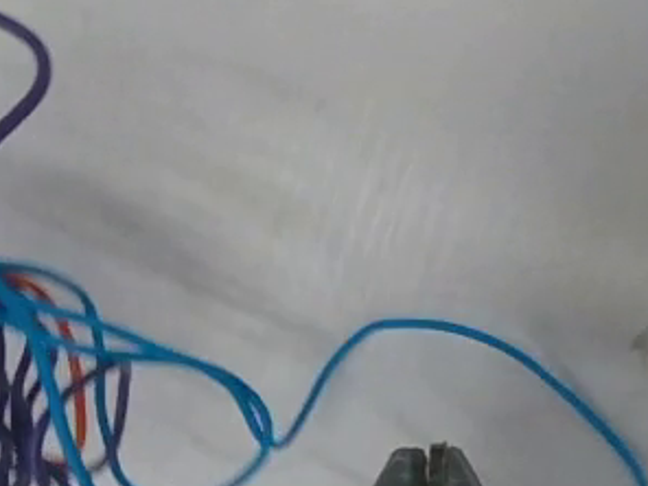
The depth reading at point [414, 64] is 18.6 cm.
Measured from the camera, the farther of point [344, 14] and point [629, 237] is point [344, 14].
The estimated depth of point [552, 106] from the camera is 17.4 cm.
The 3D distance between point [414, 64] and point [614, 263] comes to 5.5 cm.
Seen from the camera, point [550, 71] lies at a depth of 17.5 cm.
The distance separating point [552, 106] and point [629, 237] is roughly 2.8 cm.
